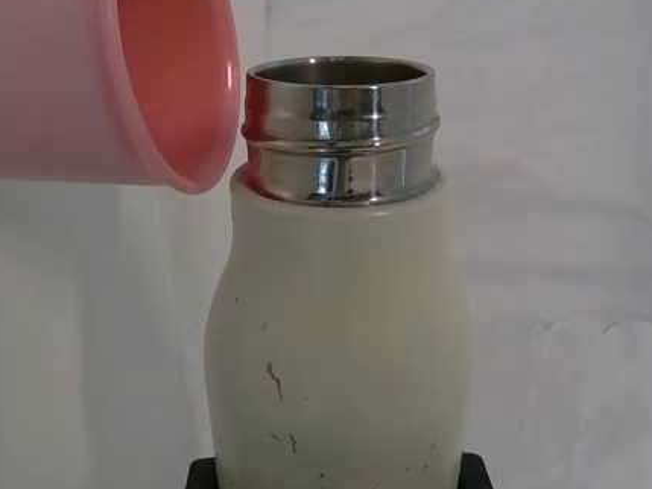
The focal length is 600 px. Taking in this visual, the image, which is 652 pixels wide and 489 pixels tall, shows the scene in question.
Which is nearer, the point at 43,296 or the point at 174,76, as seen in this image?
the point at 174,76

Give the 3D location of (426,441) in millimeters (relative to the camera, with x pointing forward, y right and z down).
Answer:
(131, 22, 44)

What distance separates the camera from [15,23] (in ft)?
0.37

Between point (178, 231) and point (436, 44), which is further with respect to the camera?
point (436, 44)

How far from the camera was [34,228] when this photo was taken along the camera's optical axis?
0.21 meters

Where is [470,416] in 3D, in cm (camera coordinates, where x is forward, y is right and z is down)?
(43.2, 10.5, 12.6)

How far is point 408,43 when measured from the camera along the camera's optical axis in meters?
0.46

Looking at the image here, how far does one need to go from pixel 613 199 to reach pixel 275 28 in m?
0.28

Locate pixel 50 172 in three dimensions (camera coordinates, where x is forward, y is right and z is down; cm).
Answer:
(13.6, -6.3, -1.6)

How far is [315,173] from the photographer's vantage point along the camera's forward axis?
11.0cm

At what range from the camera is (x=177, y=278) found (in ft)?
1.05

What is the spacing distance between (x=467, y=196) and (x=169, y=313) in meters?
0.24

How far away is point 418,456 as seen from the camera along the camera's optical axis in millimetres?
132

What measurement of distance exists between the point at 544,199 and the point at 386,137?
35.0 cm

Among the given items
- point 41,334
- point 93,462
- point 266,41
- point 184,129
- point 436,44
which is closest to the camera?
point 184,129

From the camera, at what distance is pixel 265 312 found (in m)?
0.12

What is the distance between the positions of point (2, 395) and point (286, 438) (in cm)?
11.4

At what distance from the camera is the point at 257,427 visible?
0.13 metres

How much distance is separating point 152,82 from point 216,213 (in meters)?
0.21

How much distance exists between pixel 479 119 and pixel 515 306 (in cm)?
13.7

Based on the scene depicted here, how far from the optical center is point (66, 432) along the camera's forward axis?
0.22 meters

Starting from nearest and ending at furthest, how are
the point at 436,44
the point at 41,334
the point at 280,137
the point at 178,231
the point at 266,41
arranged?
the point at 280,137, the point at 41,334, the point at 178,231, the point at 436,44, the point at 266,41

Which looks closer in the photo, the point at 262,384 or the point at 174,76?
the point at 262,384
